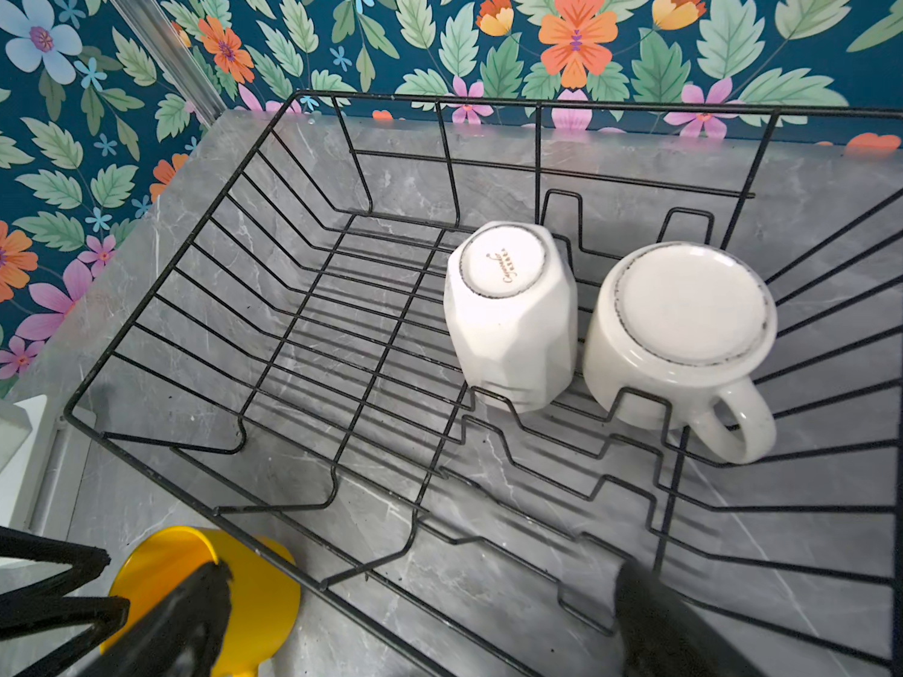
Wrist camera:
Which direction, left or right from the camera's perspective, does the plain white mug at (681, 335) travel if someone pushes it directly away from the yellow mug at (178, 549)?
Right
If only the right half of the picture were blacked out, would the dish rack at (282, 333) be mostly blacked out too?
No
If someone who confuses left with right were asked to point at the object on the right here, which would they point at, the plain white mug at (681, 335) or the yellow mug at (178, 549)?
The yellow mug
